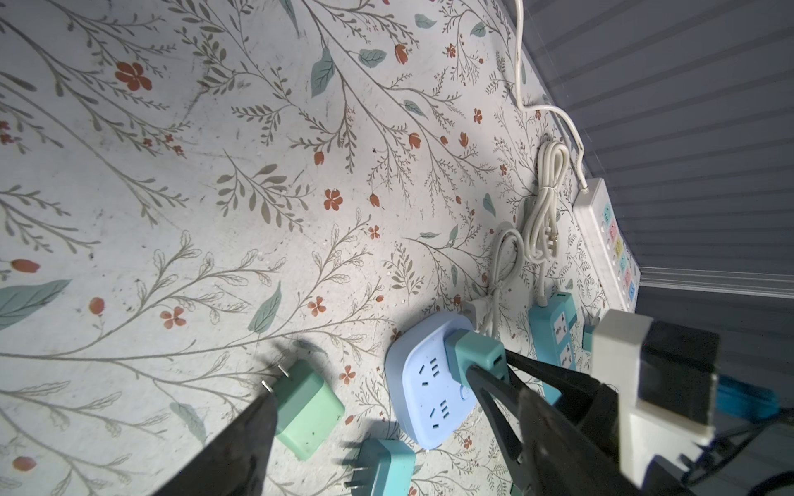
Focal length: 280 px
For the blue cube socket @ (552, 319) to have a larger x coordinate than the teal plug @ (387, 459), which way must the x-axis increase across the image: right or left?

right

If the frame were rotated by two half-turns, where would the teal plug sit relative to the blue cube socket, left or right?

left

If detections are sorted by top-left-origin y in ascending order, which comes first, the teal plug or the blue cube socket?

the blue cube socket

In a depth visualization where nearer surfaces are drawn brighter, which would appear darker, the teal plug or the blue cube socket?

the blue cube socket

Would the blue cube socket need a longer hook than the teal plug to pull it in to the camera?

yes

